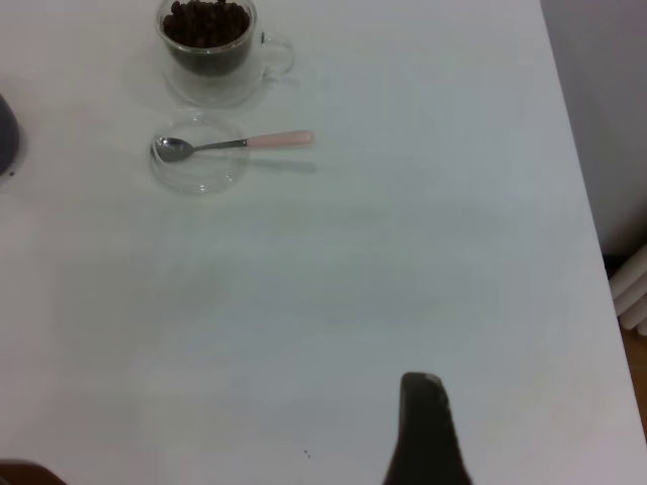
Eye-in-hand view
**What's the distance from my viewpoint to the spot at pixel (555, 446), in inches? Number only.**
17.5

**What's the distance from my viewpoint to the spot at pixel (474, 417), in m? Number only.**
0.451

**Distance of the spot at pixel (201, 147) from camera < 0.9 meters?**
yes

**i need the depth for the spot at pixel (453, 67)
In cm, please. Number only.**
61.0

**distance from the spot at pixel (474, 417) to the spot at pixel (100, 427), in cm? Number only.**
26.7

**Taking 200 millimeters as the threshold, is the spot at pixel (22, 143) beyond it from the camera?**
yes

